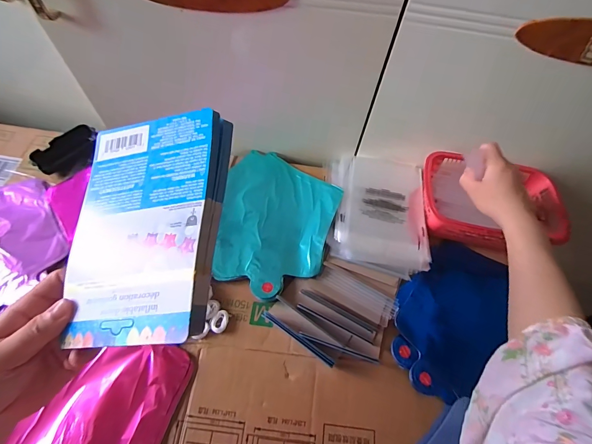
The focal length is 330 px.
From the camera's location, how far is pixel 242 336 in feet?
1.531

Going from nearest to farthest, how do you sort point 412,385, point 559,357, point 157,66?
point 559,357 < point 412,385 < point 157,66

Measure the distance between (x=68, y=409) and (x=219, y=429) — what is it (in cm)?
18.7

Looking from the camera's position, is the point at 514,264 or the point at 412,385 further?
the point at 412,385

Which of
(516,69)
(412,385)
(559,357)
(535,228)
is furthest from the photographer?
(516,69)

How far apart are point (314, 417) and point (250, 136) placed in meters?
0.484

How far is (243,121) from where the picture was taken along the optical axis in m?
0.629

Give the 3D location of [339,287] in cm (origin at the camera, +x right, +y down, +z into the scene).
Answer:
(6.4, 9.8, 48.8)

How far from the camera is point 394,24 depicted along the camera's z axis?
60.0 cm

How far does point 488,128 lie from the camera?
2.128ft

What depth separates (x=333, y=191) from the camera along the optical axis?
0.564 meters

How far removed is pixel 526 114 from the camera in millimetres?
611

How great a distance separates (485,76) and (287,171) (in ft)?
1.304

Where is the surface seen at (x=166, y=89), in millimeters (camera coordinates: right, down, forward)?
(-204, -208, 519)

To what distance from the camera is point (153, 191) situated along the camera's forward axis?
25.9cm

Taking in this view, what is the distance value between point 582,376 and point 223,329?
1.287 feet

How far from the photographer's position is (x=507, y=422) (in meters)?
0.301

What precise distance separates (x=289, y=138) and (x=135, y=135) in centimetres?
41.3

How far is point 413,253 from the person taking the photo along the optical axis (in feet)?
1.682

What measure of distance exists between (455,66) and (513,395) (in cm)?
54.7

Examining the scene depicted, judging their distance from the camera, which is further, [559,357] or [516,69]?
[516,69]

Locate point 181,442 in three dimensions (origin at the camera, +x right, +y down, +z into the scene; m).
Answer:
(-0.142, 0.273, 0.409)

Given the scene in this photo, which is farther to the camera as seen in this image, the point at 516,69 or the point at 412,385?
the point at 516,69
